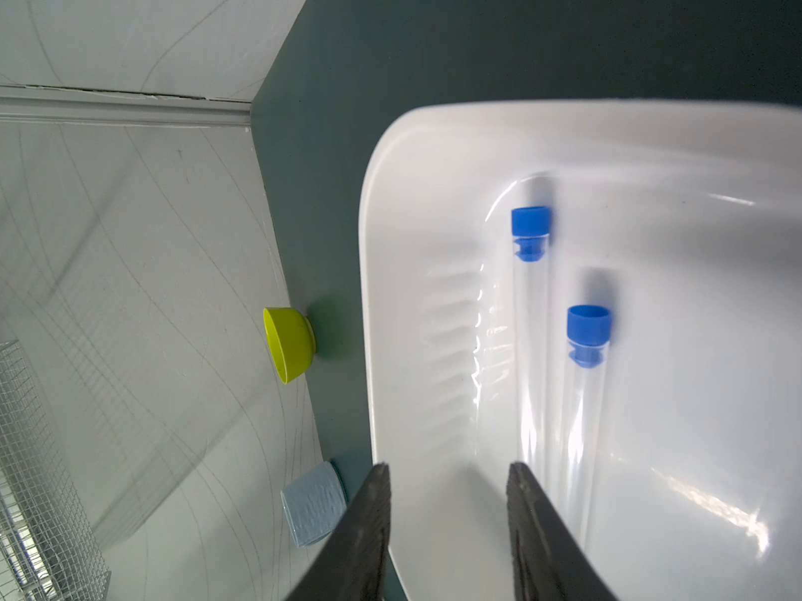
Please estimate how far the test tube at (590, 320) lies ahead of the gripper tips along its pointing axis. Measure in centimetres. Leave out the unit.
4.8
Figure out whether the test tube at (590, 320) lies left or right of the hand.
right
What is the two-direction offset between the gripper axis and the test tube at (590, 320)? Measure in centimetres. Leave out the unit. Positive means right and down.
5.6, -2.2
